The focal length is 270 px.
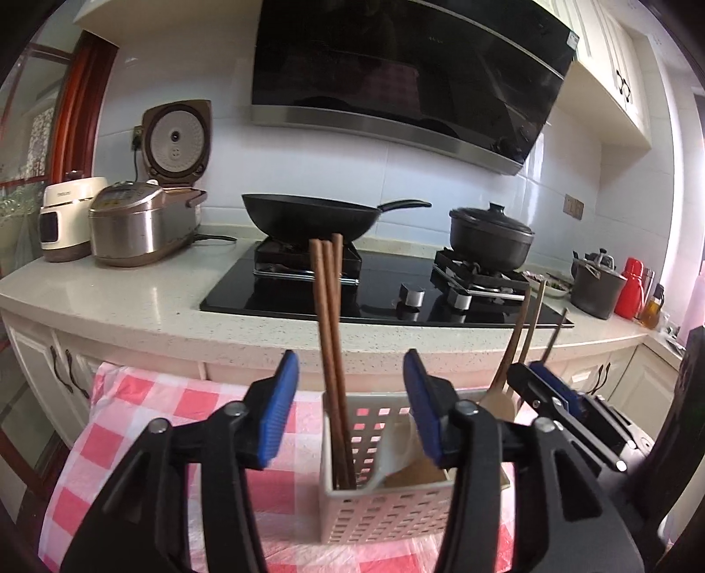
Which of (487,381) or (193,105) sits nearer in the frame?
(487,381)

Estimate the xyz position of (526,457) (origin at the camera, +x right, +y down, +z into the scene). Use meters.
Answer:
(0.058, 0.056, 0.063)

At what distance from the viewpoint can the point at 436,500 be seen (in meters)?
0.134

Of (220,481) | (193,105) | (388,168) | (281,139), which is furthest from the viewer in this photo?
(388,168)

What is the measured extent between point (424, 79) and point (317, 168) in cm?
43.2

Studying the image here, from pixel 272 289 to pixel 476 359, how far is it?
0.361 meters

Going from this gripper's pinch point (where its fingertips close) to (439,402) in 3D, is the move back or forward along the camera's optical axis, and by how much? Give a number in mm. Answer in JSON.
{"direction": "back", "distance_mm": 43}

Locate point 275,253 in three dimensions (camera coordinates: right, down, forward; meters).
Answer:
(-0.147, -0.071, 0.512)

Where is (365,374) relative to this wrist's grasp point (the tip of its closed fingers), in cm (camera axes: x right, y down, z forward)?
(2.0, 8.2, 23.2)

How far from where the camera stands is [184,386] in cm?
33.0

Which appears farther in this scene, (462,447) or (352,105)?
(352,105)

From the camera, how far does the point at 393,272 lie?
0.672 metres

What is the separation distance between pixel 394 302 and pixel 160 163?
812mm

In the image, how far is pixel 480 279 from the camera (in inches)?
23.07

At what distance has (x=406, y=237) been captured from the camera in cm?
92.9

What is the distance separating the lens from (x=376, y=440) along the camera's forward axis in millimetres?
209

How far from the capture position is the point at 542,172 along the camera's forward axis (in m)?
0.885

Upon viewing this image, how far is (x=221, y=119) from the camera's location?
0.684 metres

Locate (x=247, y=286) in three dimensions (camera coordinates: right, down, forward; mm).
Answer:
(-186, -7, 463)

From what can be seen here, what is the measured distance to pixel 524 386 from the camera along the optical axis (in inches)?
5.60

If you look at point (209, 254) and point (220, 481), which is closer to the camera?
point (220, 481)

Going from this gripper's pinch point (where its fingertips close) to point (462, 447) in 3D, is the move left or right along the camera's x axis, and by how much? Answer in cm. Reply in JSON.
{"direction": "right", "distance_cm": 3.4}

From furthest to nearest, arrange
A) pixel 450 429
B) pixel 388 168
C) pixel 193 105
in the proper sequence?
pixel 388 168 > pixel 193 105 > pixel 450 429

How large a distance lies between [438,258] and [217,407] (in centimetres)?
66.2

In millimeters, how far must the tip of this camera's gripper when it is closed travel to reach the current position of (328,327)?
29

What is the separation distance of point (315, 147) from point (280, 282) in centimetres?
51.2

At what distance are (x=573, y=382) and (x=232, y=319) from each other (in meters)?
0.827
